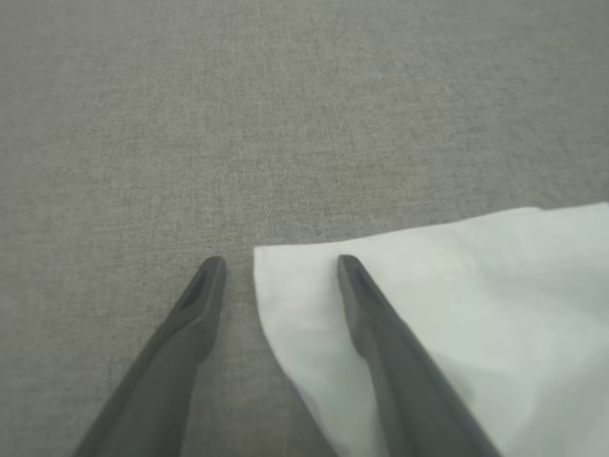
In the actual world, pixel (323,156) is how far from pixel (349,336), in mm?
=> 67 mm
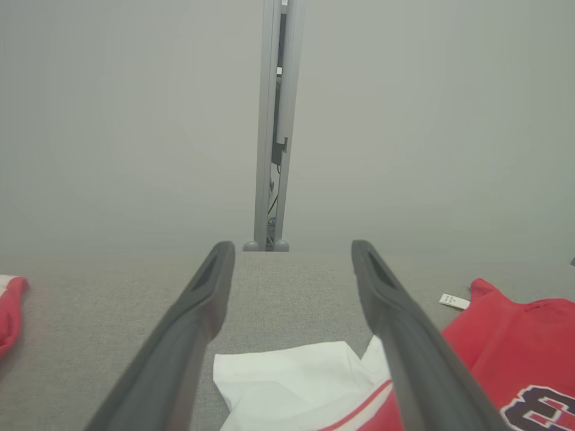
In the actual world, pixel (71,263) is how far from pixel (523,337), in mm?
=> 529 mm
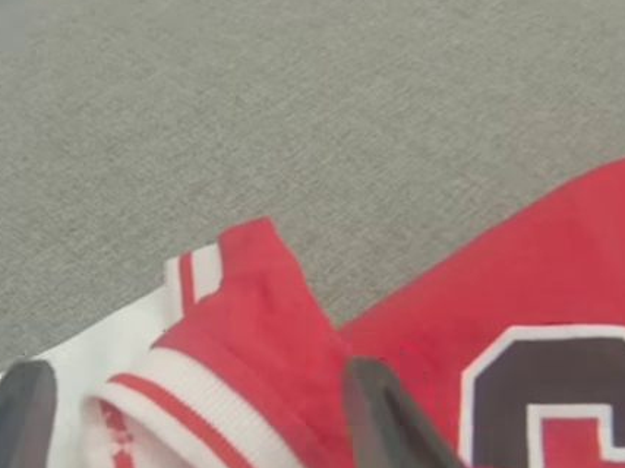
In the actual world, pixel (234,130) is how far from pixel (136,27), in mm?
=> 81 mm
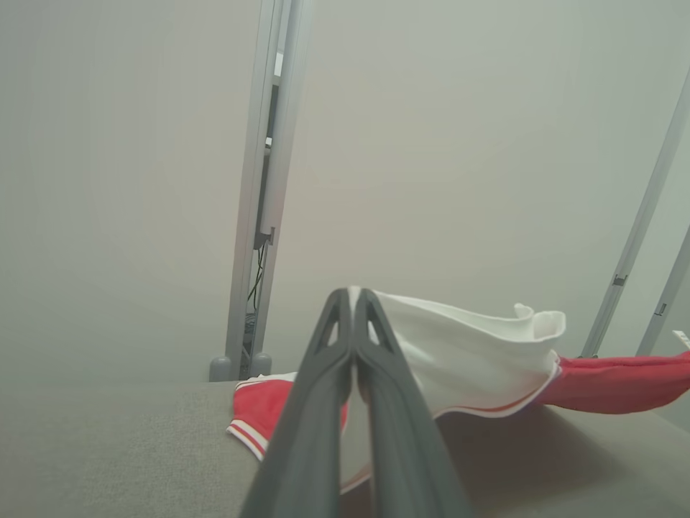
In the actual world, pixel (201,388) is how far from pixel (310,51), in mm?
=> 536 mm
